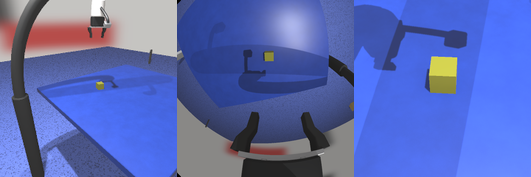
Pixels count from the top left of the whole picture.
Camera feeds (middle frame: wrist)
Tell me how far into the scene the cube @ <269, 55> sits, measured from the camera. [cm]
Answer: 31.9 centimeters
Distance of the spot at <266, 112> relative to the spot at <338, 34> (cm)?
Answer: 204.9 centimeters
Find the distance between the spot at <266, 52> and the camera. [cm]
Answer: 31.2 centimeters
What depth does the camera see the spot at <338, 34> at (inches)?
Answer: 24.0 inches
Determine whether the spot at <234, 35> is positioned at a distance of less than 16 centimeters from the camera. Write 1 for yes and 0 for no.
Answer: 0
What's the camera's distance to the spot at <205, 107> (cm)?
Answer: 197.7 centimeters
